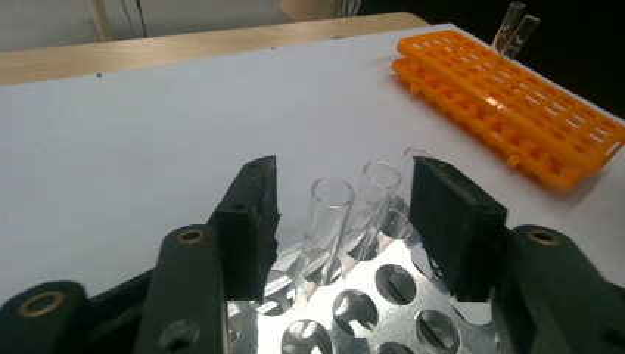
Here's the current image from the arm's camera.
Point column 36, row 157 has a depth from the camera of 23.3 centimetres.
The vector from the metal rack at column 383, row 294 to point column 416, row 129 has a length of 25.5 centimetres.
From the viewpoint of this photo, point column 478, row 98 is 33.1 centimetres away.
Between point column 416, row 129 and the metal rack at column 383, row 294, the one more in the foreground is the metal rack at column 383, row 294.
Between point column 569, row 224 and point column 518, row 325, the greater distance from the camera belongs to point column 569, row 224.
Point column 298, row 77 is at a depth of 37.7 centimetres.
